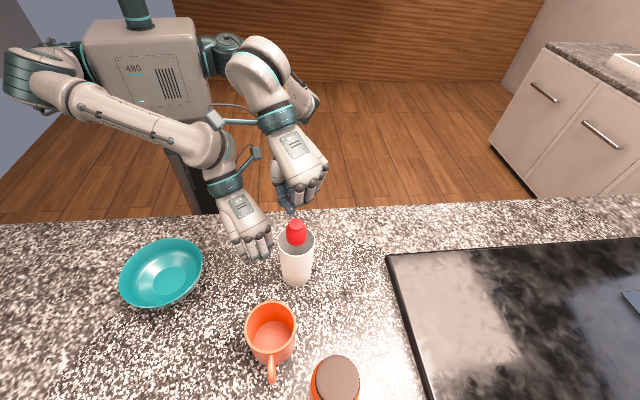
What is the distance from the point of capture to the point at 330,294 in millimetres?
640

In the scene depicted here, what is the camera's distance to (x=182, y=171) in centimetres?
122.2

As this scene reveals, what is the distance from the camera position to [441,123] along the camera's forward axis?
2876 millimetres

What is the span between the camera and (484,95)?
3.362 metres

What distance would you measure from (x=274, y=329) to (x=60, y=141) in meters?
2.804

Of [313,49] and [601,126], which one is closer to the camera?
[601,126]

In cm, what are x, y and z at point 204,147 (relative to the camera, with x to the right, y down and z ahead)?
(-19.0, -8.6, 46.5)

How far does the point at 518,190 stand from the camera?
2.257 metres

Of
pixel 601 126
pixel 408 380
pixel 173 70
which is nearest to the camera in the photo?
pixel 408 380

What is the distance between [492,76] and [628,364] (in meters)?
3.860

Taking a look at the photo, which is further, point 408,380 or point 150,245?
point 150,245

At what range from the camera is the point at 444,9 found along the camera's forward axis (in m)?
2.924

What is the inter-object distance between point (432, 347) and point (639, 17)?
329.4cm

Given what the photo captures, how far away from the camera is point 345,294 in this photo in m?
0.642

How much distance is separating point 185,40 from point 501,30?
3.694 metres

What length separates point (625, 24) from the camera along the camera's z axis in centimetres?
229.4

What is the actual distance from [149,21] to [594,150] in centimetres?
233.4

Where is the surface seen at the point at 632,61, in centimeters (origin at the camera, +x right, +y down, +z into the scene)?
(191.3, -84.8, 172.6)

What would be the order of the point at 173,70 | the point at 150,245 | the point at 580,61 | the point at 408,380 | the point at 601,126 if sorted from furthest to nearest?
the point at 580,61 → the point at 601,126 → the point at 173,70 → the point at 150,245 → the point at 408,380

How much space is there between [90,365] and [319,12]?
3192mm

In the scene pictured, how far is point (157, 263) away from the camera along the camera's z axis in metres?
0.650

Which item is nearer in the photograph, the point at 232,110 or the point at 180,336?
the point at 180,336

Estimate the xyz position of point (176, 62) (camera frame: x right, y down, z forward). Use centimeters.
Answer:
(-38.3, -36.7, 75.2)
